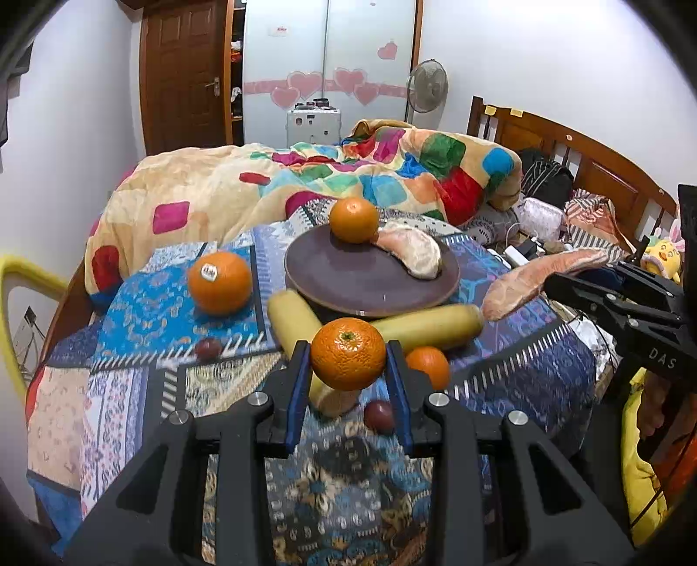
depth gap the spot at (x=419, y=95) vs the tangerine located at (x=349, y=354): 135.4 centimeters.
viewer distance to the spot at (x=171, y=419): 5.7 centimeters.
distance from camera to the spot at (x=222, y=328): 23.3 centimeters.
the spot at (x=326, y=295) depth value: 25.5 centimeters.
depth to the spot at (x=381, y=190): 64.4 centimeters.
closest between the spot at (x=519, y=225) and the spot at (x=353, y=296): The spot at (x=353, y=296).
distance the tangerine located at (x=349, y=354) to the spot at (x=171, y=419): 7.1 centimeters.
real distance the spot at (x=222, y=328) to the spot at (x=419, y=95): 188.8 centimeters.
